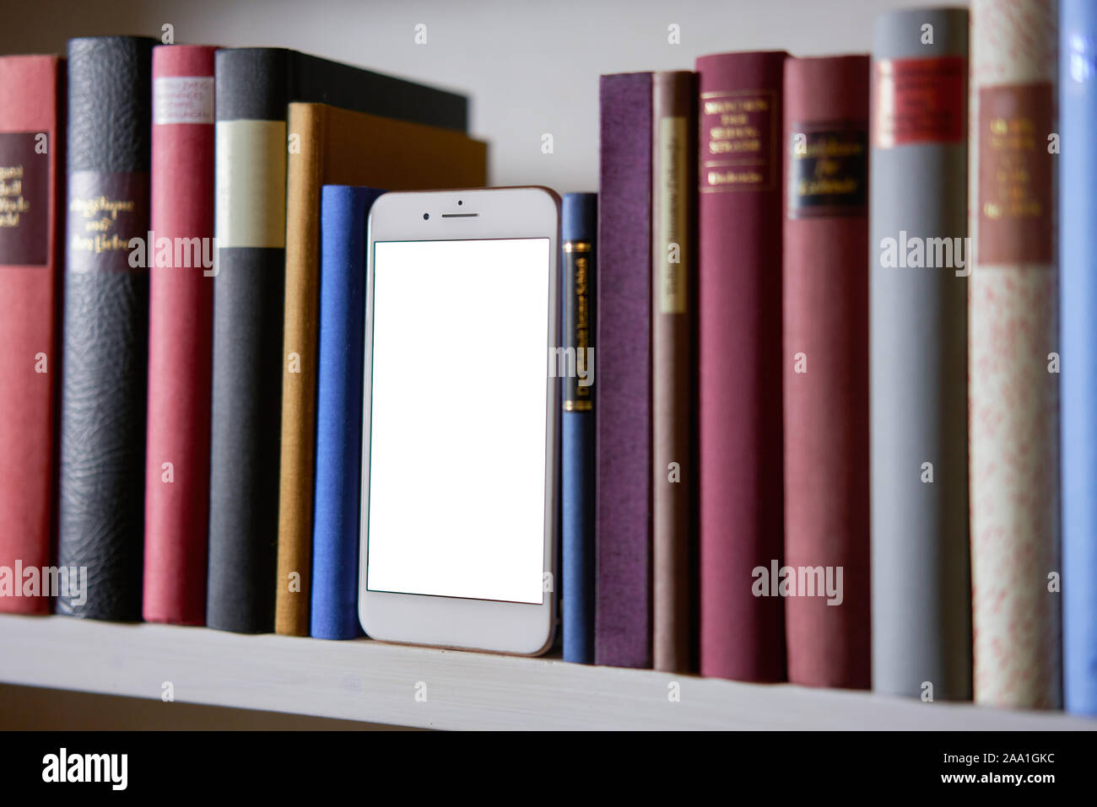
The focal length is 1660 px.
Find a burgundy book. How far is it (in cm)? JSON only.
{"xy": [826, 371], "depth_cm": 52.3}
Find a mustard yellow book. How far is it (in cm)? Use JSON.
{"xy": [305, 178], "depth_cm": 58.6}
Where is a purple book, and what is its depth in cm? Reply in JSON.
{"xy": [621, 375], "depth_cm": 54.5}
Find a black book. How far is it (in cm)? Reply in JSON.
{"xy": [105, 325], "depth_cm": 60.4}
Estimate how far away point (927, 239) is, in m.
0.513
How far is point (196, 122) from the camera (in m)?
0.597
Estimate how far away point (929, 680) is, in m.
0.510
